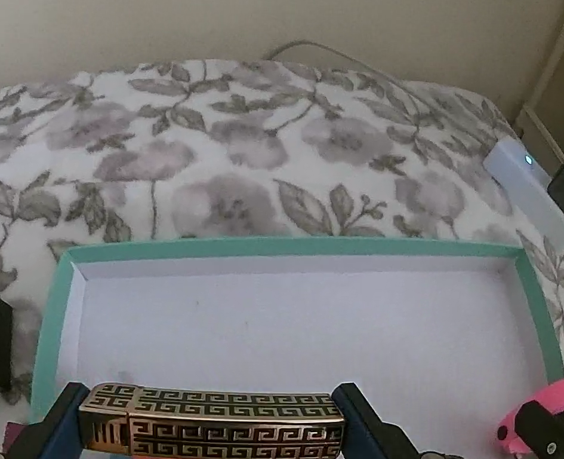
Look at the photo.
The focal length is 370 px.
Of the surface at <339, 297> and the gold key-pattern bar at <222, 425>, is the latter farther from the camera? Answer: No.
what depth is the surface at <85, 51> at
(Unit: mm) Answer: I'd say 336 mm.
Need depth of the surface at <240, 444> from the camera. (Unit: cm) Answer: Approximately 9.1 cm.
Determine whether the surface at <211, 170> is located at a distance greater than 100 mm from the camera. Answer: Yes.
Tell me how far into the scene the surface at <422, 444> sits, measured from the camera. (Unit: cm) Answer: 16.2 cm or so.
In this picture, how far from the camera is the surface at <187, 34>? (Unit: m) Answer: I'd say 0.354 m.
